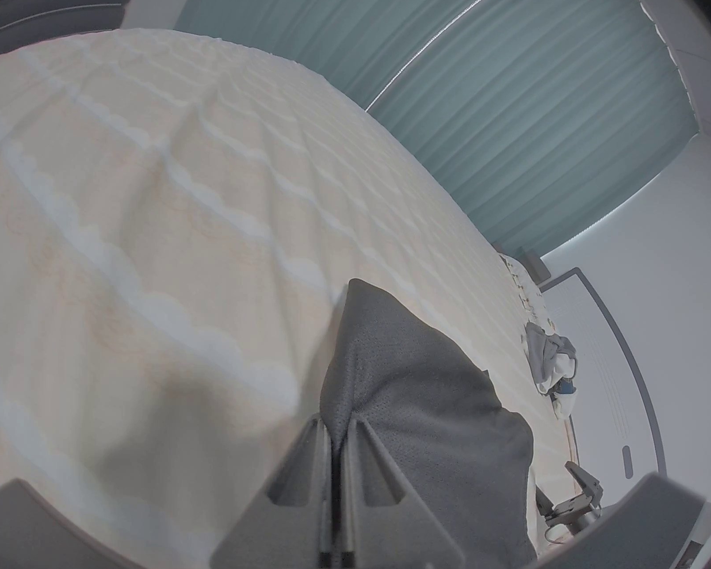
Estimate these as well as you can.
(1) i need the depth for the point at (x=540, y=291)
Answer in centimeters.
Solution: Roughly 140.0 centimeters.
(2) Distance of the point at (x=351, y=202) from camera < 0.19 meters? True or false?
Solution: False.
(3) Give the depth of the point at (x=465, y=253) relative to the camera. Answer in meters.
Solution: Roughly 0.556 meters.
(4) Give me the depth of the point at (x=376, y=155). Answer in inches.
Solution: Roughly 18.4 inches.
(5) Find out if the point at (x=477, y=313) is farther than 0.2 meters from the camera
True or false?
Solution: True.
